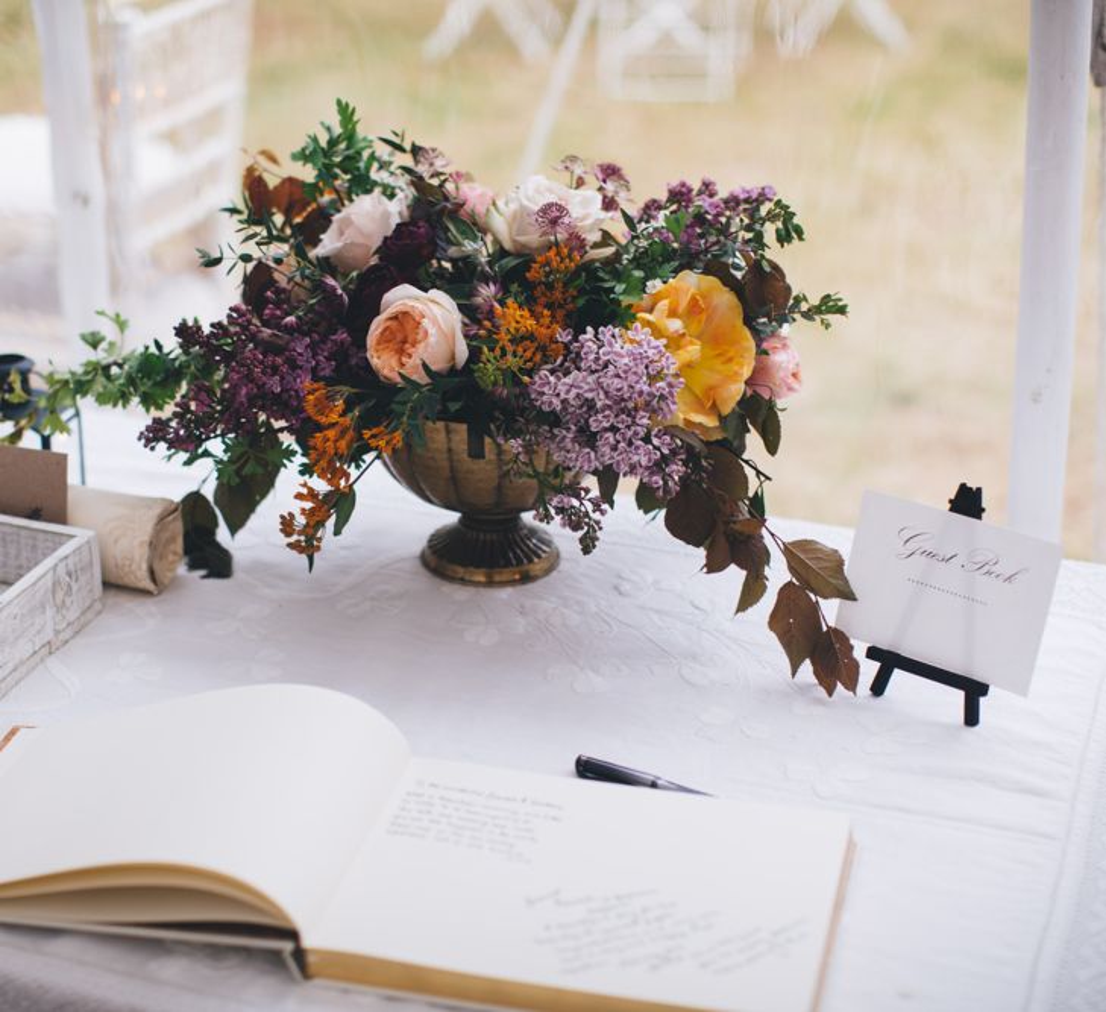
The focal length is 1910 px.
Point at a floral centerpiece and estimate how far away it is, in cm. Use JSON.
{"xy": [495, 357], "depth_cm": 150.7}
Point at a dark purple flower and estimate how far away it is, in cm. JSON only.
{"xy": [257, 370], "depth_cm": 154.1}
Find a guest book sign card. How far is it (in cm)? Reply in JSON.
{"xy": [950, 590], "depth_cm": 150.9}
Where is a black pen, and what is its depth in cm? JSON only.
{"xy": [625, 776], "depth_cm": 139.7}
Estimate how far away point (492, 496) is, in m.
1.650
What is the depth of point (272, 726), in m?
1.337
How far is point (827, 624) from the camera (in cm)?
155.9
